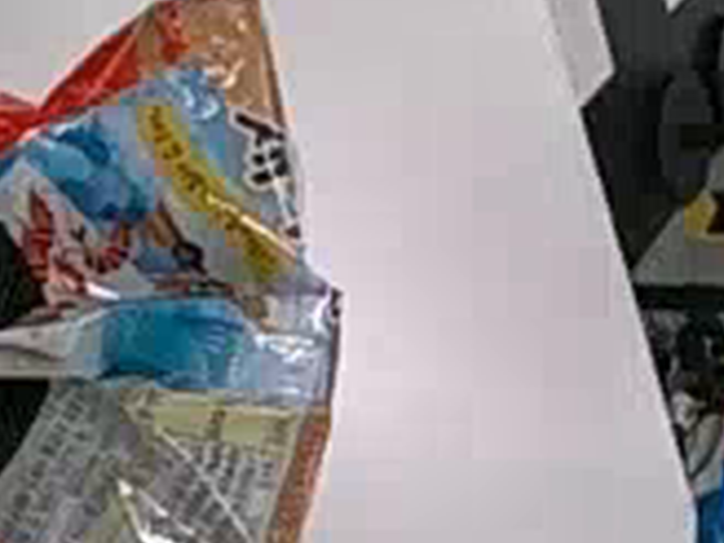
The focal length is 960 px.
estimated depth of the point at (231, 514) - 7 inches.
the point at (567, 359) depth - 24 inches.
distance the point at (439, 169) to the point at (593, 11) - 70 inches.
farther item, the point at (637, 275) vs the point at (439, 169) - The point at (637, 275).
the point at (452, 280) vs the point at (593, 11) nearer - The point at (452, 280).
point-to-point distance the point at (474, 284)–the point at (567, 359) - 5 inches.
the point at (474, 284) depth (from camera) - 21 inches.
